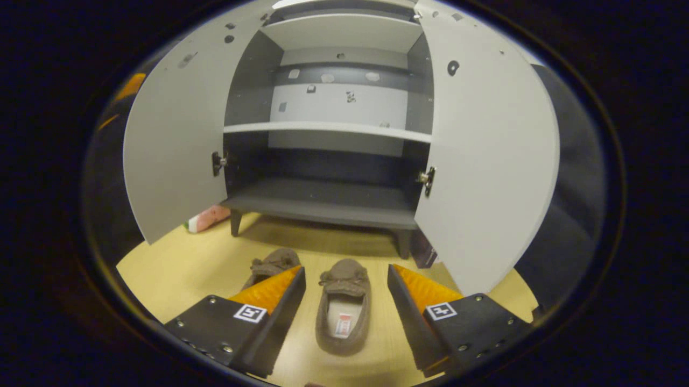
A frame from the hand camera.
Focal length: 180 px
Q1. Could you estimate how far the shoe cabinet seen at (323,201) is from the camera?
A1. I'd estimate 38.5 cm.

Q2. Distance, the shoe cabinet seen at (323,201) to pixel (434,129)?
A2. Straight line: 29.6 cm.

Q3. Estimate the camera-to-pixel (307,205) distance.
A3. Depth: 35.9 cm.

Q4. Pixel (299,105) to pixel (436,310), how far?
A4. Somewhere around 67.0 cm.

